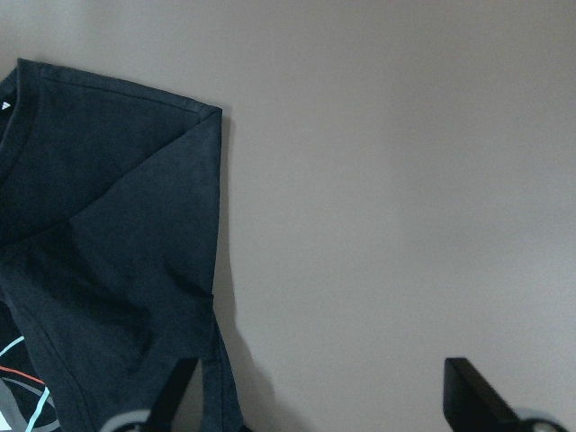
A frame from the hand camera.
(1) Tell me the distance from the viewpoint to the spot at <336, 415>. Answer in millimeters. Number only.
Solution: 309
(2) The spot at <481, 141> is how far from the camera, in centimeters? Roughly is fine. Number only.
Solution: 31
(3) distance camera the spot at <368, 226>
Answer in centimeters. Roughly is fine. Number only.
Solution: 31
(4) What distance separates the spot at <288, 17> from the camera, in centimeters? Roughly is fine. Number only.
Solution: 33
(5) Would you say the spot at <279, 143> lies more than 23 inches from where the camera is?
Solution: no
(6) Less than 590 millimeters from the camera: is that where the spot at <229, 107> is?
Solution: yes
